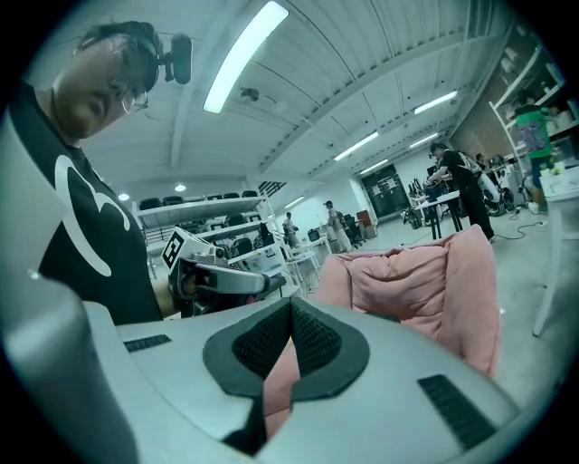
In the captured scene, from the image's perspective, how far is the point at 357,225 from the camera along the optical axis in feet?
14.786

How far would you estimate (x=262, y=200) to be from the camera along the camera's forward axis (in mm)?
2518

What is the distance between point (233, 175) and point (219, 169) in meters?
0.333

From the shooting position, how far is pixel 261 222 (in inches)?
87.55

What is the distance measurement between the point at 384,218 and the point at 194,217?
6400 millimetres

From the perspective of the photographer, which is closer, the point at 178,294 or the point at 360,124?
the point at 178,294

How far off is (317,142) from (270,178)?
1481 mm

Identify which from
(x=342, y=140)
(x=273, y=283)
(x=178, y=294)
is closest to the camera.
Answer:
(x=178, y=294)

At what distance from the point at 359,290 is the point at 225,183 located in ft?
10.353

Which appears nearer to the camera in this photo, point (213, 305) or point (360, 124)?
point (213, 305)

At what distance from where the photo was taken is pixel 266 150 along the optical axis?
2.723 m

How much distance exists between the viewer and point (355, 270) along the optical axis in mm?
533

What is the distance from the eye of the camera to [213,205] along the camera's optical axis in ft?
6.120

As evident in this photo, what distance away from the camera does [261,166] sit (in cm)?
315.4

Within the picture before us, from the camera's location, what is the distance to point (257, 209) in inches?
105.39

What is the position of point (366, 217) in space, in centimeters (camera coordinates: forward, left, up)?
(443.7, -268.5, 45.3)

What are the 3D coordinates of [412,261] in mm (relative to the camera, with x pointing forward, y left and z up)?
(350, -392, -99)

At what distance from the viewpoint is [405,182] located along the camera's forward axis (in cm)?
445.0

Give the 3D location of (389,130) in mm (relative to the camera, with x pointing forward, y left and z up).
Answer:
(2697, -2649, 2674)

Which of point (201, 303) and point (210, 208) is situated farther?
point (210, 208)

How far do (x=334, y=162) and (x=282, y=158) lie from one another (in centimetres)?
177.5

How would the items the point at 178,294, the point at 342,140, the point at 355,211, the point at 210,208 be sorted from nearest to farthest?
the point at 178,294 < the point at 210,208 < the point at 342,140 < the point at 355,211

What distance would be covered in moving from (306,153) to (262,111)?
5.834 ft
